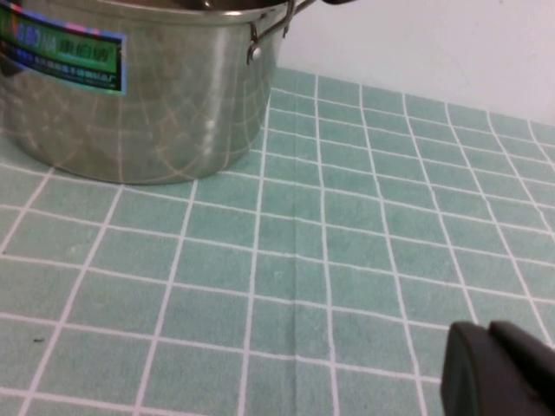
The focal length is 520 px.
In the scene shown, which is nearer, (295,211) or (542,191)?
(295,211)

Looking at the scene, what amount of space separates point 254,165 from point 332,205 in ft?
0.229

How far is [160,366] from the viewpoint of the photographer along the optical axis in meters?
0.264

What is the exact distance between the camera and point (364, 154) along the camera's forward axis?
1.522 feet

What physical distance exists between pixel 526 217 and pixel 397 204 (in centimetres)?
11.8

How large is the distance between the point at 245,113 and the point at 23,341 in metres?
0.209

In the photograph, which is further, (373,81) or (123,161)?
(373,81)

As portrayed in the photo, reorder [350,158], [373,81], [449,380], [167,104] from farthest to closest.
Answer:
[373,81] > [350,158] > [167,104] > [449,380]

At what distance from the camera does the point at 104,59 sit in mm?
303

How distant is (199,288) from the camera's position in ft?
1.010

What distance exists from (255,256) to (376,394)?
112 millimetres

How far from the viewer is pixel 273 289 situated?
31.9 centimetres

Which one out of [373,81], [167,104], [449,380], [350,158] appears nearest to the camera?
[449,380]

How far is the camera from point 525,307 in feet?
1.176

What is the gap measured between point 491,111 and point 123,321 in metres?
0.481

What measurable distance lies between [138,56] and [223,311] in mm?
154

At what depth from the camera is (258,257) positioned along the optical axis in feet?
1.105

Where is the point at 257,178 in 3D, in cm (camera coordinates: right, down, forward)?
(-1.4, -3.2, 40.2)

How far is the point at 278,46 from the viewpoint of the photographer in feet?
1.274

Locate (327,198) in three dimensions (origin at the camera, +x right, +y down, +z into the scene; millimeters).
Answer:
(40, -16, 402)

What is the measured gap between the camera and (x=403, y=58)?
0.554 m

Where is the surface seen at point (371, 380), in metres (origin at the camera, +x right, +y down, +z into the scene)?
(0.052, 0.087, 0.286)

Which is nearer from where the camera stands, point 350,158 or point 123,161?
point 123,161
